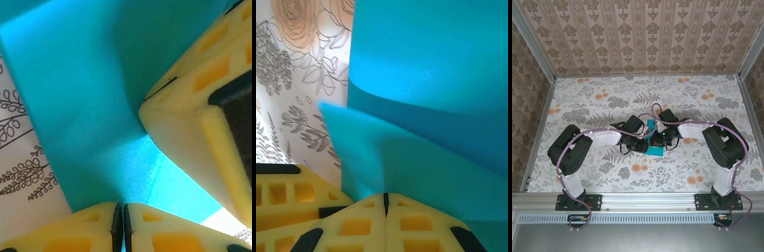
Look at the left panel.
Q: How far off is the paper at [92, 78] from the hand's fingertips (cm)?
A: Approximately 4.6 cm.
